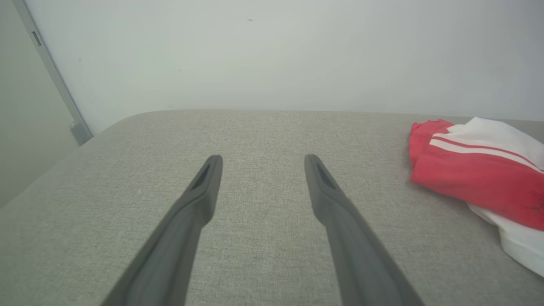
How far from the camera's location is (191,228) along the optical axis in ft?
0.224

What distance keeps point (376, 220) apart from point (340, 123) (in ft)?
0.697

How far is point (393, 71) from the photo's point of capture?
1.758ft

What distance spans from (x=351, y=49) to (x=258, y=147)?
387 mm

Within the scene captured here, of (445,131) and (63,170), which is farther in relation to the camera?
(63,170)

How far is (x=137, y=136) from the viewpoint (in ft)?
1.194

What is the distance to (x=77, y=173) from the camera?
0.287m

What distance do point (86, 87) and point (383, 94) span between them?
0.906 metres

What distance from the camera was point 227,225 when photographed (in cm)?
20.6

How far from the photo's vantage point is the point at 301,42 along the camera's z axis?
0.518 metres

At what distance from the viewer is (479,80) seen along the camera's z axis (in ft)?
1.726

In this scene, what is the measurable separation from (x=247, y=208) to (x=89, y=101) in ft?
2.502

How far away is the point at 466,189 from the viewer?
194 mm

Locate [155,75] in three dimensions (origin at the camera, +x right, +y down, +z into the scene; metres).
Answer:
(-0.335, -0.209, 0.598)

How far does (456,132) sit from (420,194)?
0.085 meters

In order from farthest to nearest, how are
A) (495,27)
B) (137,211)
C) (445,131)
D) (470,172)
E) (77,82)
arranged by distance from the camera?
1. (77,82)
2. (495,27)
3. (445,131)
4. (137,211)
5. (470,172)

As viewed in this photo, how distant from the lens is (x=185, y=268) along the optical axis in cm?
6.3

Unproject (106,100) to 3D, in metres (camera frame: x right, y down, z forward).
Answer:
(-0.534, -0.151, 0.662)

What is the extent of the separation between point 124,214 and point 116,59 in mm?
564

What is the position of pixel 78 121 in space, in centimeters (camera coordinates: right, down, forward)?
(-66.4, -8.8, 69.6)

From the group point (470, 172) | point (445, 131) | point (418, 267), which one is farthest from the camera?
point (445, 131)

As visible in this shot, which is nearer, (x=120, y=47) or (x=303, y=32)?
(x=303, y=32)

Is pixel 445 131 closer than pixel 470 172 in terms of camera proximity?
No
